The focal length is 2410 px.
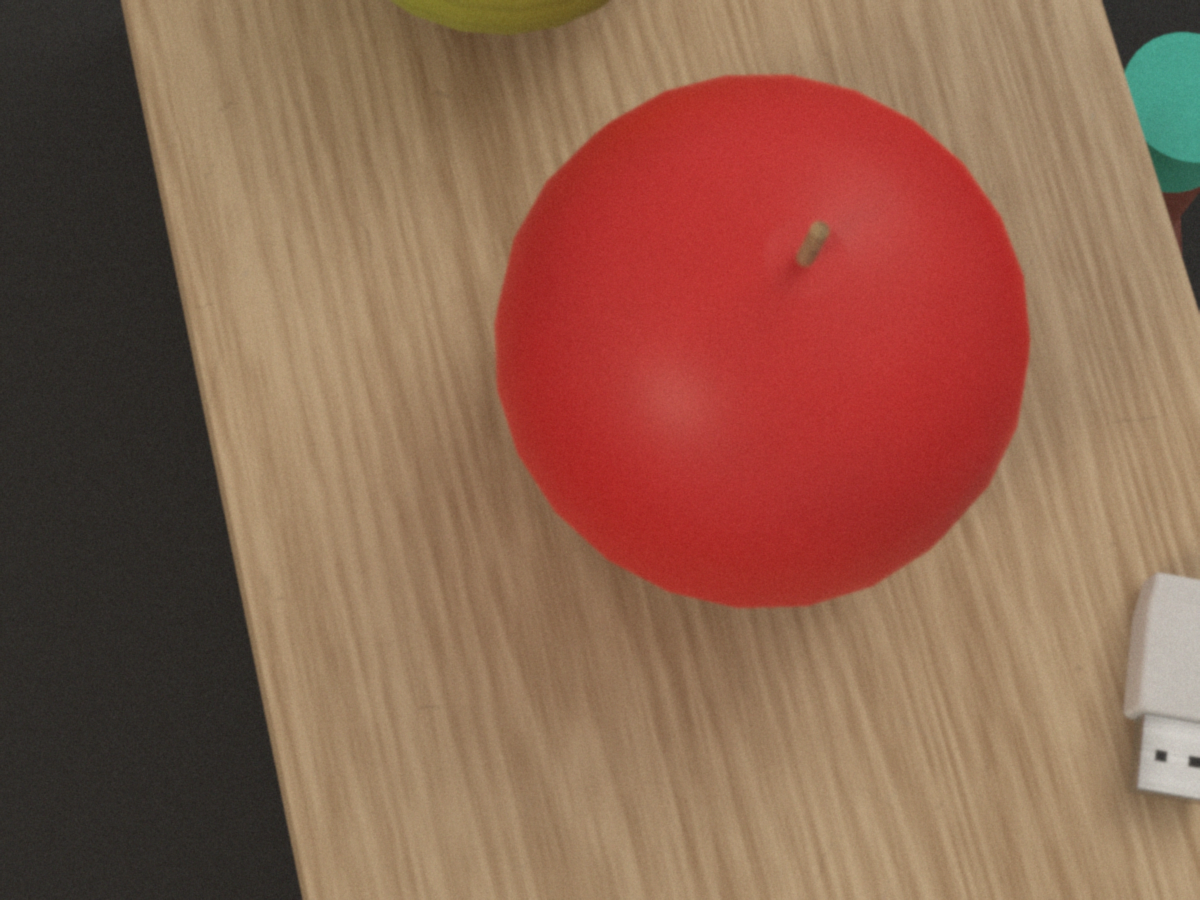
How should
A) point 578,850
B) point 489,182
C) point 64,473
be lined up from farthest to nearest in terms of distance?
point 64,473 > point 489,182 > point 578,850

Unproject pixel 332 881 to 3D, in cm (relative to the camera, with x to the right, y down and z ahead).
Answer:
(-4.0, 6.4, 35.9)

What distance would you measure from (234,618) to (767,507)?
1.299 ft

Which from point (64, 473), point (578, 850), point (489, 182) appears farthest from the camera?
point (64, 473)

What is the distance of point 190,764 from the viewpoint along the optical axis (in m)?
0.681

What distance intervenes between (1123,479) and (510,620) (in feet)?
0.336

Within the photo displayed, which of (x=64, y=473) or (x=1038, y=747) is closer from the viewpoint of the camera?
(x=1038, y=747)

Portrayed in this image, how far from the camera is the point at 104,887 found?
66.9 centimetres

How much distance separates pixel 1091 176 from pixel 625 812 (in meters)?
0.133

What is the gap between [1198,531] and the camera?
1.274ft

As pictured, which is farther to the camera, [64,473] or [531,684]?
[64,473]

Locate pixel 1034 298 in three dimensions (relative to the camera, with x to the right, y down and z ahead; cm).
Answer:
(7.2, -2.5, 39.6)

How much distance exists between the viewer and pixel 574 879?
36.3cm

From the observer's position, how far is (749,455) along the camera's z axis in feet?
1.041

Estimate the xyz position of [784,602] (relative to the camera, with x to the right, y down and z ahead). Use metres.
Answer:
(0.026, 0.022, 0.343)

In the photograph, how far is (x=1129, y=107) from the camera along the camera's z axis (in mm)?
408

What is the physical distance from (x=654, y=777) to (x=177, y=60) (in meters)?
0.139

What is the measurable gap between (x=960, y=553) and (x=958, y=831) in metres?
0.044

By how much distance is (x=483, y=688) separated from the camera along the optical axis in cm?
37.0

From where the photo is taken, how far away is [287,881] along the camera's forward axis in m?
0.675

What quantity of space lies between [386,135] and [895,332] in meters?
0.111

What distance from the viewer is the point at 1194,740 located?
37.2cm
